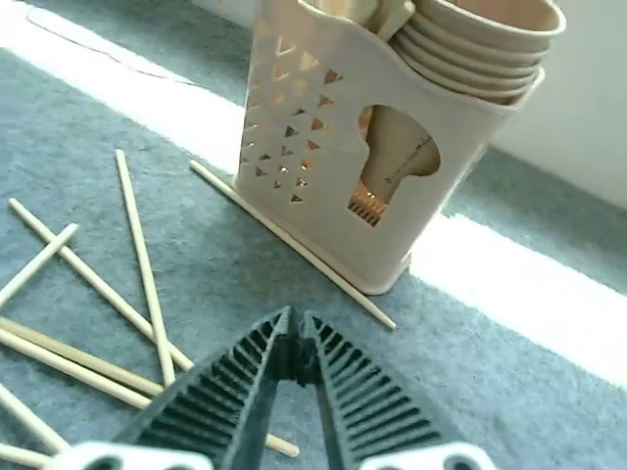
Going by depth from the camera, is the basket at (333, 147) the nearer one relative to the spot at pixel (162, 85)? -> yes
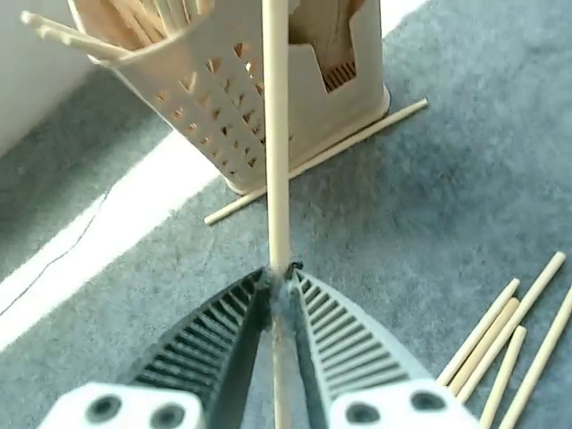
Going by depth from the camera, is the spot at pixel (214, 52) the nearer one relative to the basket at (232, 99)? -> yes
